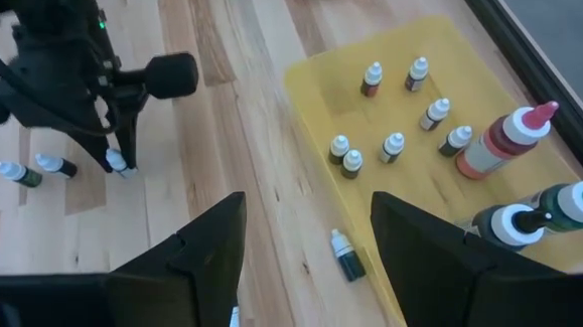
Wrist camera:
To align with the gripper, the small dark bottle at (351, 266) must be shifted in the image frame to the left.
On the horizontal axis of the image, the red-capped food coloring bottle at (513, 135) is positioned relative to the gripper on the right.
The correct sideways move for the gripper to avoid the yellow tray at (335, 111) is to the left.
